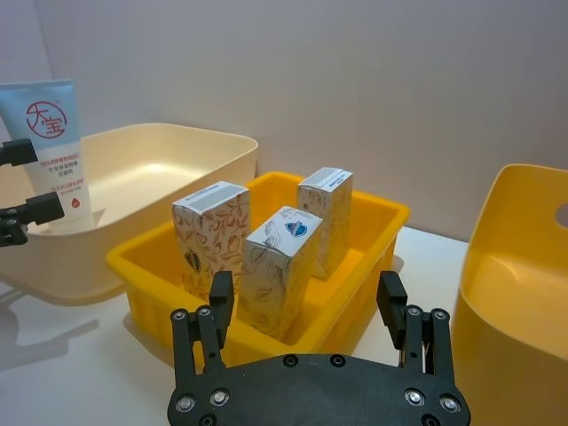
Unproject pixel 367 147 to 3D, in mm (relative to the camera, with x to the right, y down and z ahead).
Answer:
(110, -87, 468)

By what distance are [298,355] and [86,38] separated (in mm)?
752

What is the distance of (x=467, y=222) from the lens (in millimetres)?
444

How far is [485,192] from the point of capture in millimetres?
419

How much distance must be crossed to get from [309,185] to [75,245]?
8.09 inches

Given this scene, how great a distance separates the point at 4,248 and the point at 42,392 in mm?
135

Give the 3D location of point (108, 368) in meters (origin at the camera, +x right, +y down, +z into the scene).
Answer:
(-0.134, 0.119, 0.262)

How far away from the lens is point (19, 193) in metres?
0.440

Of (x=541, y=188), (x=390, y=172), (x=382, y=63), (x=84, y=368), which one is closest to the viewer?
(x=84, y=368)

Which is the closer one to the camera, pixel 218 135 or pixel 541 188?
pixel 541 188

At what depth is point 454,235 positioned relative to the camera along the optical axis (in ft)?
1.504

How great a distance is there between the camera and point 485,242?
0.399 meters

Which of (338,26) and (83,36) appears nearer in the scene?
(338,26)

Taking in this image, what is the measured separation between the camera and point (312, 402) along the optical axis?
0.106 meters

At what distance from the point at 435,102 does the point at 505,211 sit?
0.481 feet

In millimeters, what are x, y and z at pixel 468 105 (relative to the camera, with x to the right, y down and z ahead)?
(207, -122, 392)

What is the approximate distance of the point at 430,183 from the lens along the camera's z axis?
447 mm

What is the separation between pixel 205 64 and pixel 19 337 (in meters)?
0.432

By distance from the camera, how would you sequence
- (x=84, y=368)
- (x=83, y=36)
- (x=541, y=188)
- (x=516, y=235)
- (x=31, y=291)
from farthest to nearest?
(x=83, y=36)
(x=516, y=235)
(x=541, y=188)
(x=31, y=291)
(x=84, y=368)

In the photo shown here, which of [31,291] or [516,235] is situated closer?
[31,291]

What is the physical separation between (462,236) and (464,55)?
220 millimetres

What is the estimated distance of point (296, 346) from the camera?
0.200 meters

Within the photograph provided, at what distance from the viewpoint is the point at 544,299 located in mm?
353
